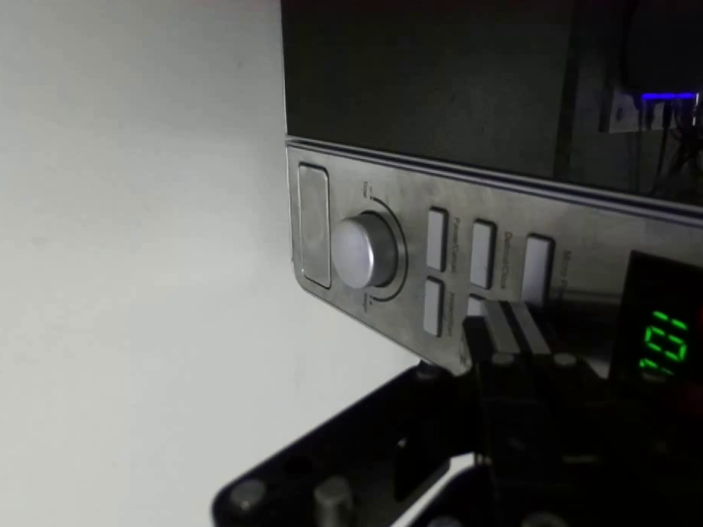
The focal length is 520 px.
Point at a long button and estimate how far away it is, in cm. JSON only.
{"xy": [536, 269], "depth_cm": 16.0}
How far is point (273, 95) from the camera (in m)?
0.265
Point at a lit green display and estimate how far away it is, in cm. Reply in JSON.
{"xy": [671, 327], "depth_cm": 13.2}
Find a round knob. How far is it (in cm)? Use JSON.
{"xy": [364, 251], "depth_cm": 20.9}
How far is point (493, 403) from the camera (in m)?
0.102
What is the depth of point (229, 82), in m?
0.249
